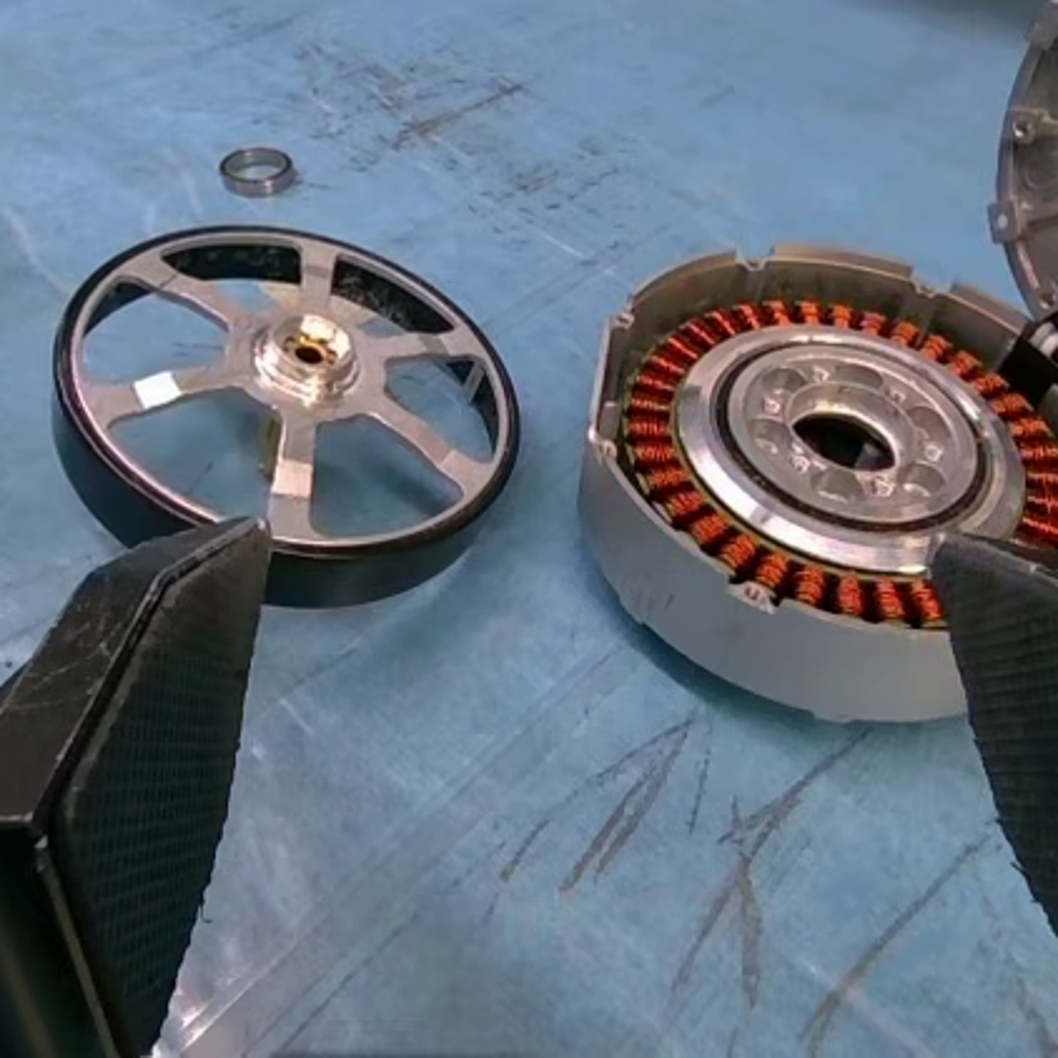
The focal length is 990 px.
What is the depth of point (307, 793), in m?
0.152
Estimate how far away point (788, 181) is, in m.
0.278
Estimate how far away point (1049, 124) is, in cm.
17.3
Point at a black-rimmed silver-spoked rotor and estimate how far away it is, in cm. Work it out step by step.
Location: (312, 354)
Endpoints: (64, 323), (494, 496)
Size in the image = √((494 - 64)² + (496 - 323)²) = 463 px
True size ≈ 8.0 cm
Distance from the camera = focal length · true size / size in the image = 990 · 8.0 / 463 = 17.1 cm
